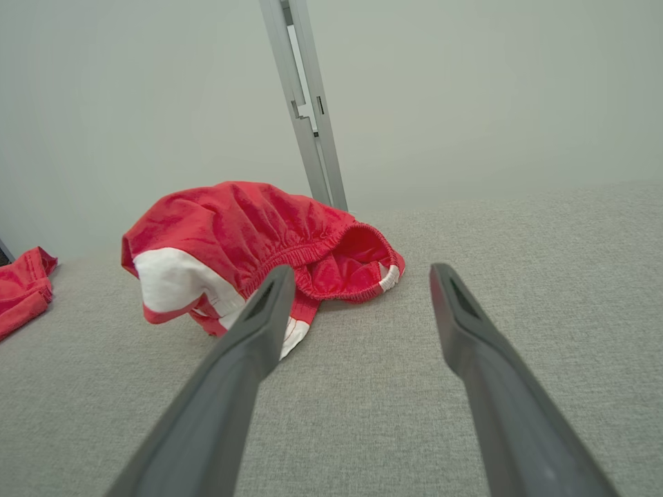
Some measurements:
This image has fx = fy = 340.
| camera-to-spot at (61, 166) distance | 33.8 inches |
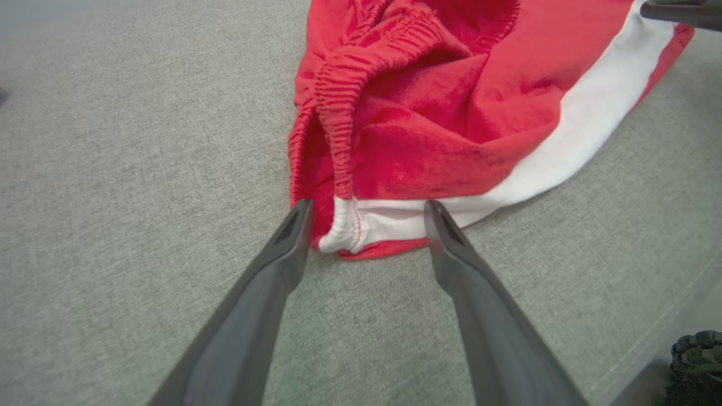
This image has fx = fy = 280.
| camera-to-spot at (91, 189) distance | 4.7 inches |
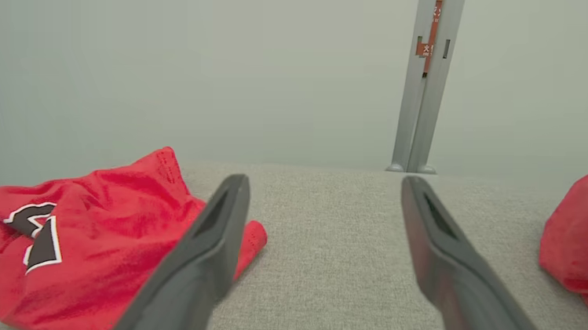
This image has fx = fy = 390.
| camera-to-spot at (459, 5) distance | 25.7 inches |
